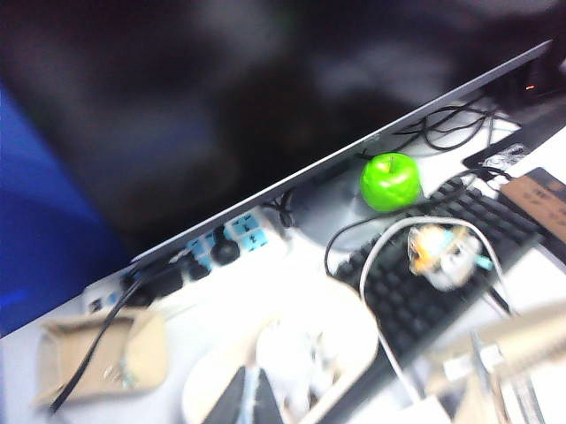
What is the depth value of point column 120, row 155?
a. 7.6 inches
b. 25.1 inches
c. 13.8 inches
d. 45.6 inches
Answer: c. 13.8 inches
Farther one, point column 158, row 87 or point column 371, row 303?
a. point column 158, row 87
b. point column 371, row 303
Answer: b. point column 371, row 303
Can you tell how far point column 327, row 91 is from the camera?
a. 31.3 inches
b. 59.0 inches
c. 111.2 inches
d. 16.6 inches
Answer: d. 16.6 inches
